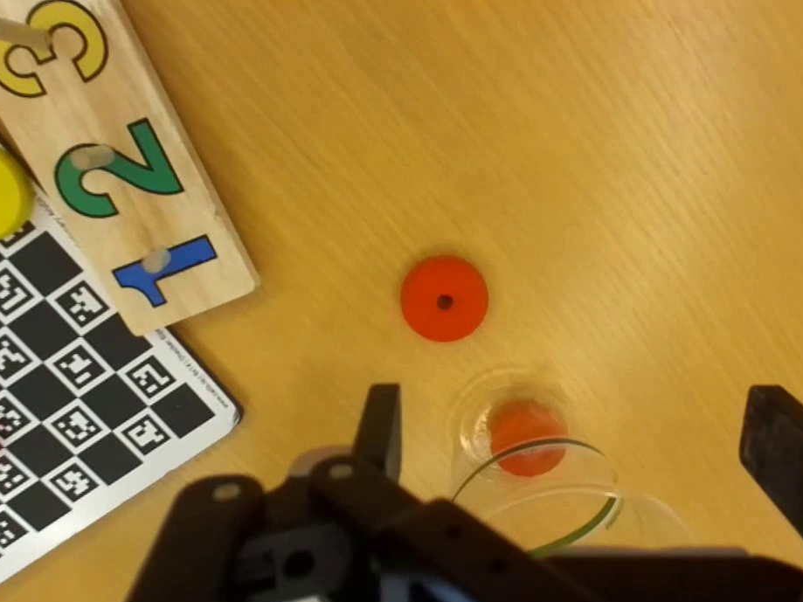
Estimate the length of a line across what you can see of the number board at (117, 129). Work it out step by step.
Real size ~ 5.5 cm
Opposite edges: (37, 177), (168, 100)
Size in the image = sqrt((168 - 37)**2 + (177 - 100)**2) = 152 px
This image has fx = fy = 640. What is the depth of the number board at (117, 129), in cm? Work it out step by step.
Depth = focal length * real size / size in the image = 640 * 5.5 / 152 = 23.2 cm
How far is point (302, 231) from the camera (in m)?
0.263
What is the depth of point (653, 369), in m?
0.295
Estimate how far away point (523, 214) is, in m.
0.266
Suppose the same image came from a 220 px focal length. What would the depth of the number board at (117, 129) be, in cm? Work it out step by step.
Depth = focal length * real size / size in the image = 220 * 5.5 / 152 = 8.0 cm
